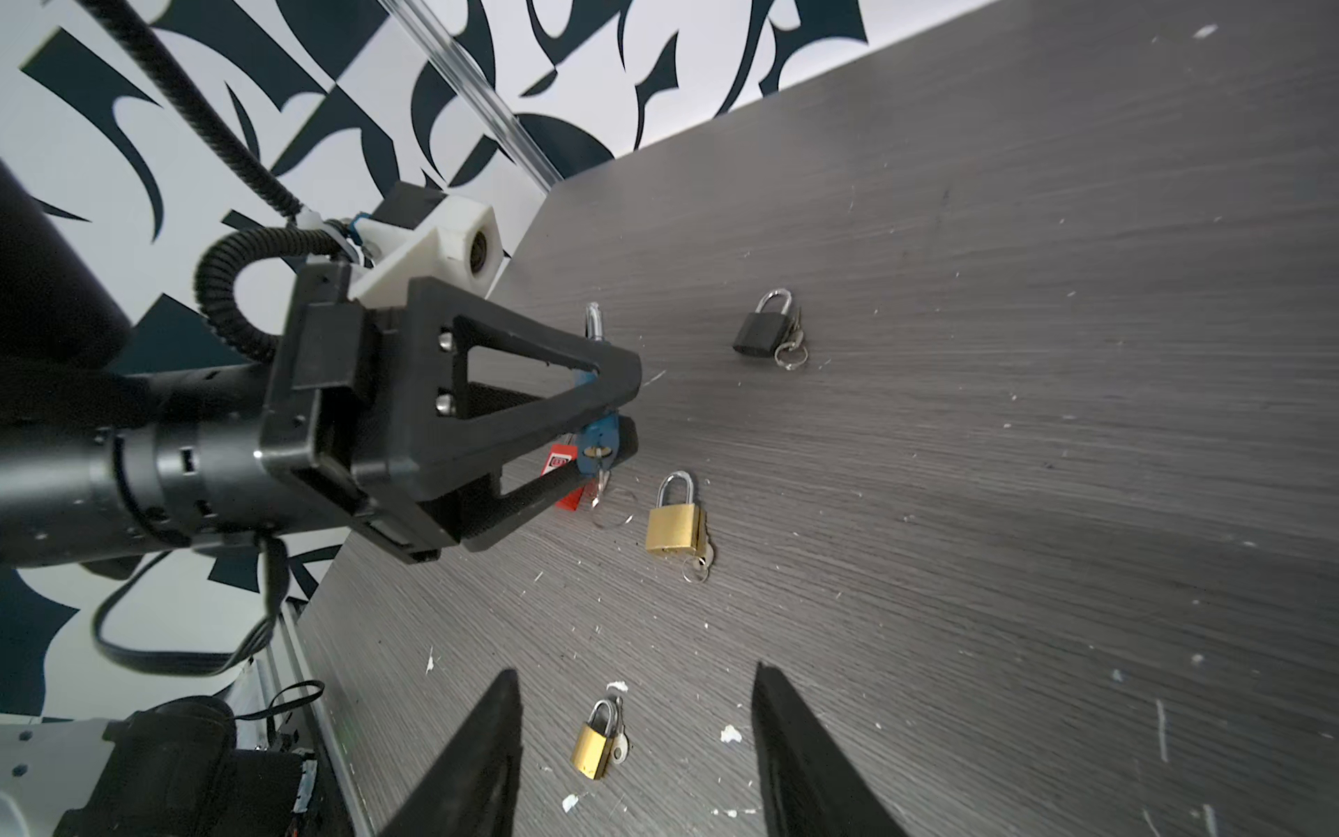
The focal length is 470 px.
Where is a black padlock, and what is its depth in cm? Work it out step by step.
Pixel: (769, 326)
Endpoints: (746, 355), (791, 294)
Apparent span = √((791 - 746)² + (355 - 294)²) = 76 px
Actual span ≈ 5.6 cm
Distance = focal length × actual span / apparent span = 470 × 5.6 / 76 = 34.6 cm
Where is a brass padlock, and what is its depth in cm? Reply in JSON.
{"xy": [593, 751], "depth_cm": 25.8}
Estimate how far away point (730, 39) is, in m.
0.52
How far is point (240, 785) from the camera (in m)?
0.36
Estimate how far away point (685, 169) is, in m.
0.54
